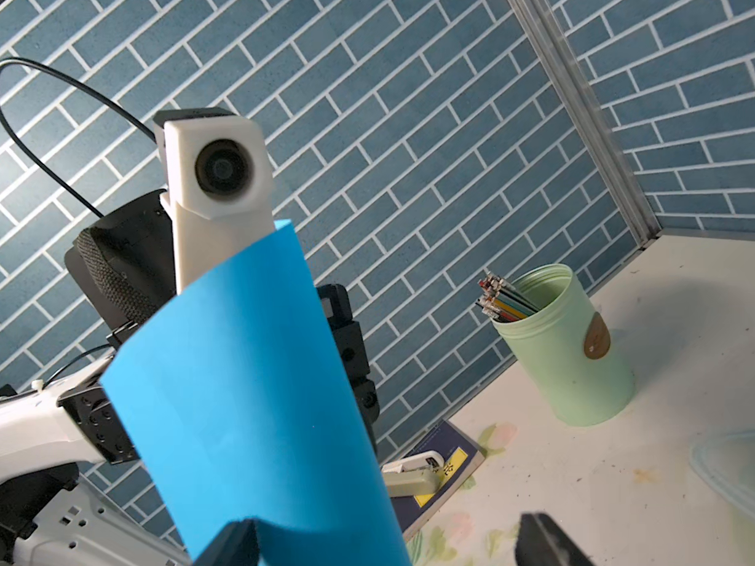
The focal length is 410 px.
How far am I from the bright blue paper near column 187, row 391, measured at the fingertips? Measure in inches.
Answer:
My estimate: 2.1 in.
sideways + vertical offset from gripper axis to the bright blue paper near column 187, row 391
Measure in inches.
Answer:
Move 1.7 in left and 1.1 in up.
